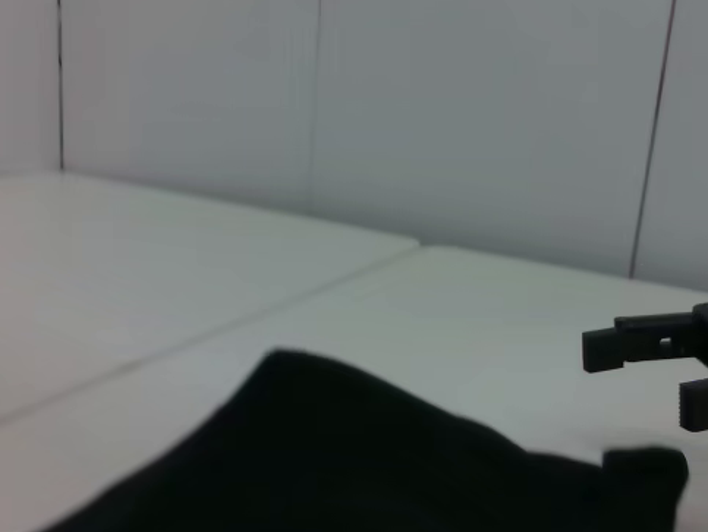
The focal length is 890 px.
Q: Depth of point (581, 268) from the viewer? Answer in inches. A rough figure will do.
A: 36 inches
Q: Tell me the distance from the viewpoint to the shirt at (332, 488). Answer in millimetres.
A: 440 millimetres
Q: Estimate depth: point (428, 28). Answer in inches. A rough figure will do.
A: 37 inches
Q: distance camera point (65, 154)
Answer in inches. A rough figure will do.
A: 46 inches
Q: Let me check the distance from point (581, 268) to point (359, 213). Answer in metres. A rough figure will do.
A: 0.25 metres
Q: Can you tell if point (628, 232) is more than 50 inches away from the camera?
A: no
